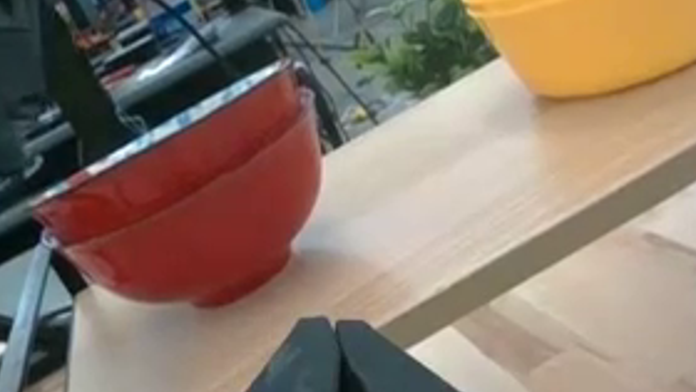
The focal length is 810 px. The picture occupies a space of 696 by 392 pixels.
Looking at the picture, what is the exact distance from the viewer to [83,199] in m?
0.259

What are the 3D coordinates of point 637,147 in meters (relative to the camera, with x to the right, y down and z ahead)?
(0.095, -0.016, 0.282)

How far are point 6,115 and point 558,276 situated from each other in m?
0.364

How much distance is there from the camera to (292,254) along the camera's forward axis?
1.087 feet

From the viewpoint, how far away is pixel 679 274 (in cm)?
46.6

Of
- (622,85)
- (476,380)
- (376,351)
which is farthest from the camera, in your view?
(476,380)

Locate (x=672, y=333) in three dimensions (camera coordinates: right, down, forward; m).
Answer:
(0.161, 0.069, 0.424)

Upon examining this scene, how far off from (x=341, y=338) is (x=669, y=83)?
0.256 m

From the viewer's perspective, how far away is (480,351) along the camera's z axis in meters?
0.479

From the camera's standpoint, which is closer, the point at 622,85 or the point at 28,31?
the point at 28,31

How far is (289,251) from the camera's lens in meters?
0.314

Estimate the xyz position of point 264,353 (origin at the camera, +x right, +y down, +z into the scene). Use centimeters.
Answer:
(-2.8, 5.2, 26.6)

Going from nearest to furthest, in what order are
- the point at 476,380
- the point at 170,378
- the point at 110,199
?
the point at 110,199 < the point at 170,378 < the point at 476,380

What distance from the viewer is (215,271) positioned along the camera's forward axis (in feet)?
0.937

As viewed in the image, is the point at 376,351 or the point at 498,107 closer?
the point at 376,351

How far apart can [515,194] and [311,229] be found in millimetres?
95

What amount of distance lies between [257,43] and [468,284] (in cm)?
103.1

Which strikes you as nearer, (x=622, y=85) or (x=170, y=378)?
(x=170, y=378)

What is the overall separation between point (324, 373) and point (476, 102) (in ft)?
1.076

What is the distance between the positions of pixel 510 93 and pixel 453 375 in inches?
6.77

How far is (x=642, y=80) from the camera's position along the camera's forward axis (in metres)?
0.324

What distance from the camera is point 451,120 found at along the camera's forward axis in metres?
0.395

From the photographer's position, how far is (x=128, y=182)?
0.842 ft
